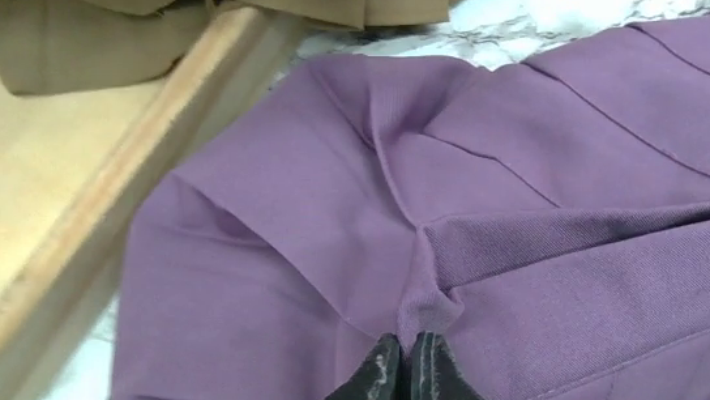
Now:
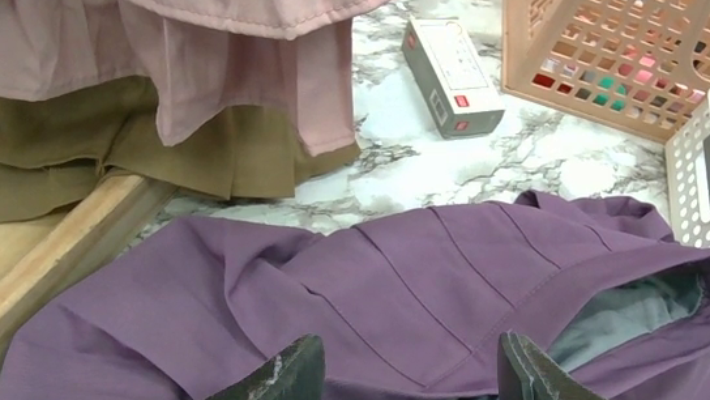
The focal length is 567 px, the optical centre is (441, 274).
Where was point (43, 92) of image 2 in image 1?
out of view
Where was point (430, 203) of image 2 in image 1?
[635, 15]
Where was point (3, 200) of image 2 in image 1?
[128, 56]
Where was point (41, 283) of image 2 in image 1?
[159, 148]
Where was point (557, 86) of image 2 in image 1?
out of view
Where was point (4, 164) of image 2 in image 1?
[120, 11]
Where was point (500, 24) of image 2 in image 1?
out of view
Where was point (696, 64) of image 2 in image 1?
out of view
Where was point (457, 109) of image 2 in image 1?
out of view
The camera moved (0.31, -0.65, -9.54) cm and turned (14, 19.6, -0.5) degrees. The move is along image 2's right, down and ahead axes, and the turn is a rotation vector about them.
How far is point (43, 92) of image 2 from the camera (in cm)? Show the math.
In image 1: out of view, so can't triangulate
Estimated depth: about 26.9 cm
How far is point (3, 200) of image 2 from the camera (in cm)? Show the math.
In image 1: (128, 56)
Lens distortion: small
Without the rotation = (128, 56) rotated by (-14, -19.6, 0.5) degrees = (-156, 160)
Parallax in x = -156 - 3 = -159 px
Pixels from centre = -156 - 441 = -597 px
Depth = (focal length * move right - pixels from centre * move ahead) / parallax = (567 * 0.31 - (-597) * (-9.54)) / (-159) = (175.77 - 5695.38) / (-159) = -5519.61 / (-159) = 34.7 cm
